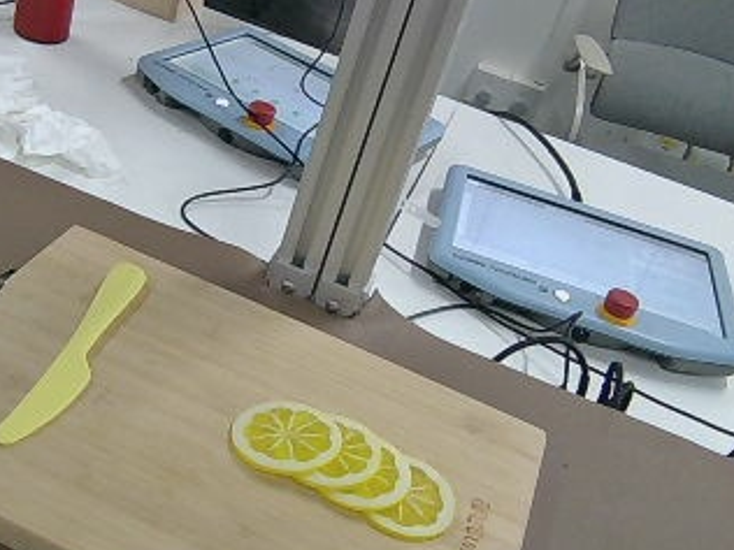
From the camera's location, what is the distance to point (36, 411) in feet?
1.78

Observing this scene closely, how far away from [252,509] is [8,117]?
0.59 metres

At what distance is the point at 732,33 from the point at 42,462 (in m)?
2.05

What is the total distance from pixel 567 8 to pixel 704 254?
4.860 feet

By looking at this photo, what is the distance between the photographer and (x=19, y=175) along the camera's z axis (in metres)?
0.75

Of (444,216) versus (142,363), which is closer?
(142,363)

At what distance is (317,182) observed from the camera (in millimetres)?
676

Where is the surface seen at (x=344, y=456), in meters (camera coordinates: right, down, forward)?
(-0.012, 0.096, 0.576)

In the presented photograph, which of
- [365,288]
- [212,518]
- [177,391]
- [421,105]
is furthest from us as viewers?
[365,288]

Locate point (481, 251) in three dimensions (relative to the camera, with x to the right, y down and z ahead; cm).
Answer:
(10.7, -2.2, 101.5)

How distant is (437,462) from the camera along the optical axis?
0.61m

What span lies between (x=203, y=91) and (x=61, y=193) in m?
0.41

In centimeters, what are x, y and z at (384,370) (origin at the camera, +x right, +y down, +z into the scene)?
(1.0, 5.8, 66.5)

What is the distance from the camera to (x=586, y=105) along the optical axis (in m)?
2.21

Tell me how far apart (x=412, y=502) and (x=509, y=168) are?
0.73m

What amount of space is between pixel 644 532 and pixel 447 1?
1.071 feet

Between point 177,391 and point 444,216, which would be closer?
point 177,391

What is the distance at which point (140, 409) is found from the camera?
57.1 cm

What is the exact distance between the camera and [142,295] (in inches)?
25.57

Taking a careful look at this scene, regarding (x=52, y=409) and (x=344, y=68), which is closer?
(x=52, y=409)

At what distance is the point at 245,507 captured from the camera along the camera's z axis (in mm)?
538

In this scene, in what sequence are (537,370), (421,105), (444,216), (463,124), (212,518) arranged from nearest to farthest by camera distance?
(212,518) → (421,105) → (537,370) → (444,216) → (463,124)

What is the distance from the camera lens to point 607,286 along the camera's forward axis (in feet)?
3.38
